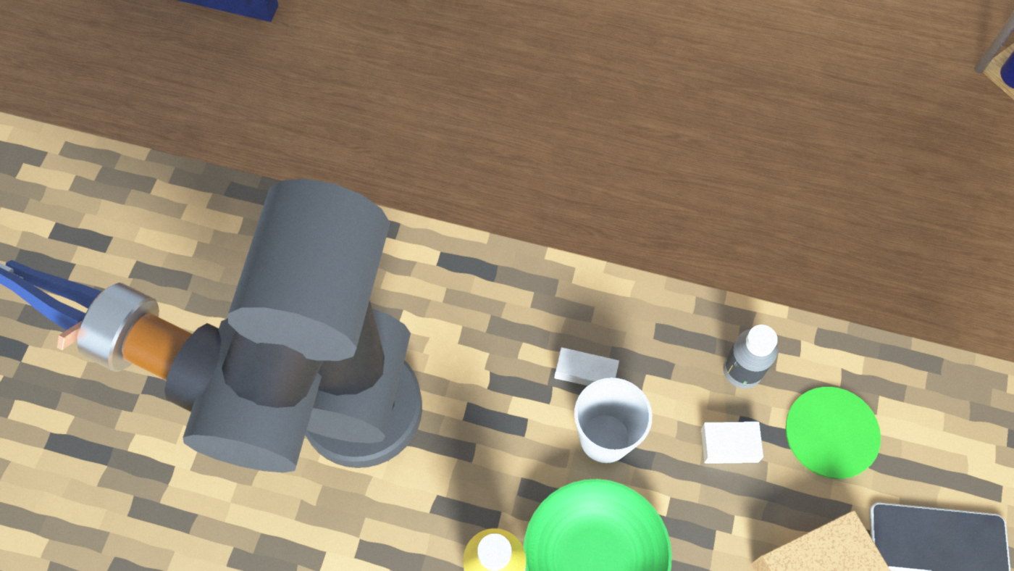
Distance of the phone at column 939, row 538 from the lens? I need it in centimeters.
=> That's 111.5 cm.
Find the distance between the box at column 584, row 367 and the camera. I need it in centimeters.
=> That's 117.5 cm.
Is the bottle at column 494, row 552 further back in the scene than the coaster at column 833, row 432? Yes or no?
=> No.
The phone at column 939, row 538 from the surface at column 193, row 397, distance? I need it in centimeters.
=> About 77.0 cm.
Guess how far the surface at column 786, row 80 is from the lens. I need it in centimeters.
=> Around 214.0 cm.
Any idea how far the surface at column 434, row 279 is from the surface at column 482, row 364? I need it in centimeters.
=> About 12.0 cm apart.
The surface at column 221, row 408 — depth? I need it in centimeters.
=> 89.6 cm from the camera.
